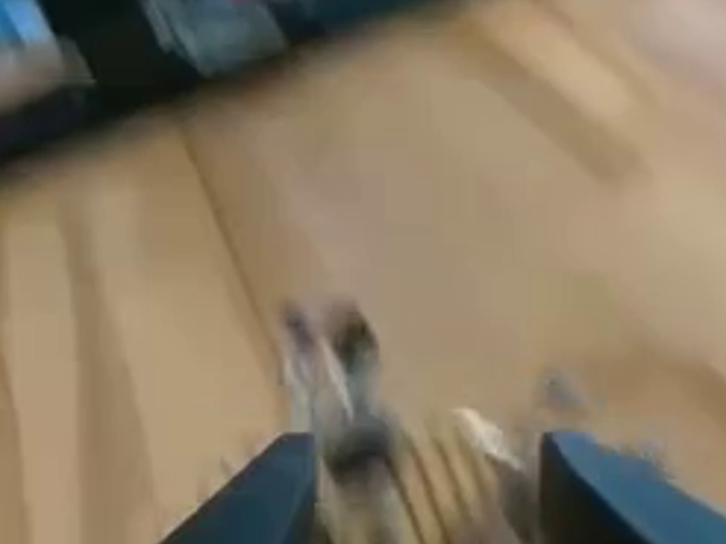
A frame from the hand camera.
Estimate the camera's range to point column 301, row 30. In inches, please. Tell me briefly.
Point column 301, row 30 appears at a camera distance of 20.5 inches.
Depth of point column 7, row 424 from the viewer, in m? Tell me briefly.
Measured from the camera, point column 7, row 424 is 0.358 meters away.
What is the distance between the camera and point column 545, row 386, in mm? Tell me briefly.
Point column 545, row 386 is at a depth of 305 millimeters.
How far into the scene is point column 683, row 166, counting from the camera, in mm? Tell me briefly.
Measured from the camera, point column 683, row 166 is 375 millimeters away.
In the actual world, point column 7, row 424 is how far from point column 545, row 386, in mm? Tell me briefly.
Point column 545, row 386 lies at a distance from point column 7, row 424 of about 201 millimeters.
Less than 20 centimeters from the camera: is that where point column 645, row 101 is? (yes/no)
no
